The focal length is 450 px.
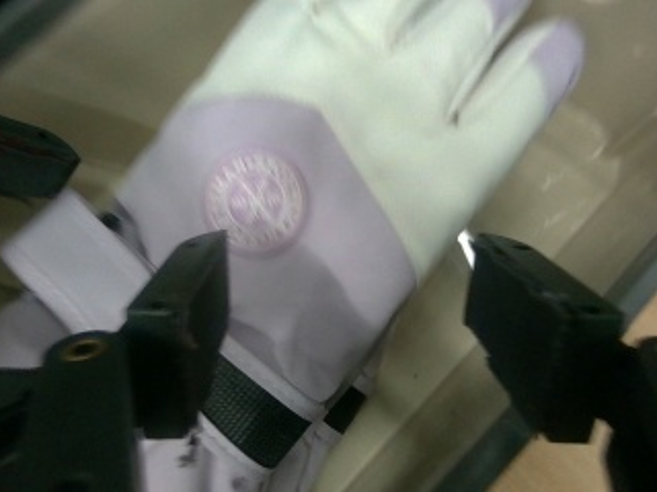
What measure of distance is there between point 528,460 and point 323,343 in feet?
0.330

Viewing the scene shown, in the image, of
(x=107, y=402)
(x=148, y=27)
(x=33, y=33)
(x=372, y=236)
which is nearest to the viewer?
(x=107, y=402)

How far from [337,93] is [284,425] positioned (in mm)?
93

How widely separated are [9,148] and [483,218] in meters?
0.170

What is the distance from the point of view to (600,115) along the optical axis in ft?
0.636

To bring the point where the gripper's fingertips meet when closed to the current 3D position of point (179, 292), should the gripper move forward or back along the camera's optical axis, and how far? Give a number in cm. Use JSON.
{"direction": "back", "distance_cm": 3.7}

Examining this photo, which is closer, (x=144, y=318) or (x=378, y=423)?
(x=144, y=318)

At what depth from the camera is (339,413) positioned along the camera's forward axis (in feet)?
0.449

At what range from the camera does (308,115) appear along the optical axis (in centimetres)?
12.8

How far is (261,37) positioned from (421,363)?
0.128m

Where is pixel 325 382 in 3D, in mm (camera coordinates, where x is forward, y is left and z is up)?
(119, 1, -36)

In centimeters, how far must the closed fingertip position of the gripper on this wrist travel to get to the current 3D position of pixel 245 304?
2.8

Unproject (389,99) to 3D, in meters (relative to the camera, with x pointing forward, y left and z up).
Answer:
(0.130, -0.017, 0.042)

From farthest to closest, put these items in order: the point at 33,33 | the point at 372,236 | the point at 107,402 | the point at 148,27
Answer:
the point at 148,27
the point at 33,33
the point at 372,236
the point at 107,402

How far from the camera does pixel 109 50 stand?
0.172 m

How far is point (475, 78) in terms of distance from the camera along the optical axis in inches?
5.31

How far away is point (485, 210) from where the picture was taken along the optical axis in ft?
0.619

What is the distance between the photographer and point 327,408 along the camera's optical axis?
0.123 m

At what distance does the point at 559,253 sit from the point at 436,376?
0.070 m

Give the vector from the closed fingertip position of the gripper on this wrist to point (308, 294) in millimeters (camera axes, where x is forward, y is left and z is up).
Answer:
(9, 8, -7)

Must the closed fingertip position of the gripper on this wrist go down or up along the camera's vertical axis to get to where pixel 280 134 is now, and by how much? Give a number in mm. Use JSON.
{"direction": "up", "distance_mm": 38}

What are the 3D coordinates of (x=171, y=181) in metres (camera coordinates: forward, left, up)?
(0.128, 0.046, 0.019)

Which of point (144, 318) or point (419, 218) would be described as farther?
point (419, 218)

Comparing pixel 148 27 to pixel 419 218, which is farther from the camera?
pixel 148 27

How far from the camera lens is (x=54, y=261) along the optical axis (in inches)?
4.59

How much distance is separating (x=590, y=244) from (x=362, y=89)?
4.61 inches

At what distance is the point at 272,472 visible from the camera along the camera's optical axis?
117 millimetres
